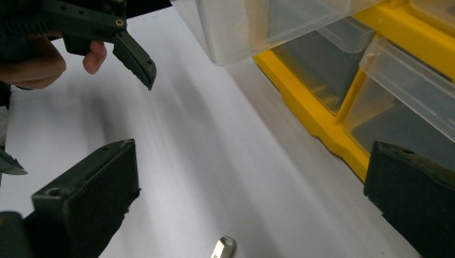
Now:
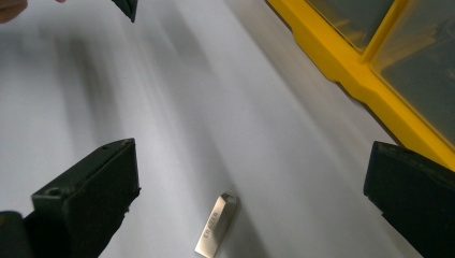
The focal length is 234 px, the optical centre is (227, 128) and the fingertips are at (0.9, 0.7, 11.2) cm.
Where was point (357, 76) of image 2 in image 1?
[332, 135]
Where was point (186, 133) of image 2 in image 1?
[190, 182]
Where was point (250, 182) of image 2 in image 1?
[245, 226]
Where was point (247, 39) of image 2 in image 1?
[242, 98]
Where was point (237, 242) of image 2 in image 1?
out of view
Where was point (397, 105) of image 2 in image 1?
[366, 160]
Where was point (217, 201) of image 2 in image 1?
[217, 244]
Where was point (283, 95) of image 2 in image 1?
[273, 148]
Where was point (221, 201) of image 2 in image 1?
[220, 245]
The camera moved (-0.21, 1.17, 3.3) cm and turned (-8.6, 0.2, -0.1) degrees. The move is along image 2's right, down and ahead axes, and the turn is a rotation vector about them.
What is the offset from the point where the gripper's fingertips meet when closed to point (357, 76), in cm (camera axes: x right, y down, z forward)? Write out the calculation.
Match in image 1: (332, 135)
Lens distortion: small
Without the rotation = (332, 135) rotated by (8.6, -0.2, 0.1) degrees = (332, 100)
Parallax in x = 332 - 357 = -25 px
Pixels from centre = 332 - 227 = 105 px
Depth = (focal length × move right - pixels from centre × move ahead) / parallax = (234 × (-0.21) - 105 × 3.3) / (-25) = (-49.14 - 346.5) / (-25) = -395.64 / (-25) = 15.8 cm
Right of the camera = (x - centre x) × depth / focal length = (357 - 227) × 15.8 / 234 = 8.8 cm
Down from the camera = (y - centre y) × depth / focal length = (76 - 128) × 15.8 / 234 = -3.5 cm
Offset = (right, down, depth) - fingertips = (8.8, -3.5, 15.8) - (0.9, 0.7, 11.2) = (7.9, -4.2, 4.6) cm
Between the fingers? no
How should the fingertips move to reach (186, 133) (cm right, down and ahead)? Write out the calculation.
Match in image 1: (190, 182)
Lens distortion: small
Without the rotation = (190, 182) rotated by (8.6, -0.2, 0.1) degrees = (190, 146)
Parallax in y = 146 - 133 = 13 px
Pixels from centre = 146 - 128 = 18 px
Depth = (focal length × move down - pixels from centre × move ahead) / parallax = (234 × 1.17 - 18 × 3.3) / 13 = (273.78 - 59.4) / 13 = 214.38 / 13 = 16.5 cm
Right of the camera = (x - centre x) × depth / focal length = (186 - 227) × 16.5 / 234 = -2.9 cm
Down from the camera = (y - centre y) × depth / focal length = (133 - 128) × 16.5 / 234 = 0.4 cm
Offset = (right, down, depth) - fingertips = (-2.9, 0.4, 16.5) - (0.9, 0.7, 11.2) = (-3.8, -0.3, 5.3) cm
Between the fingers? no
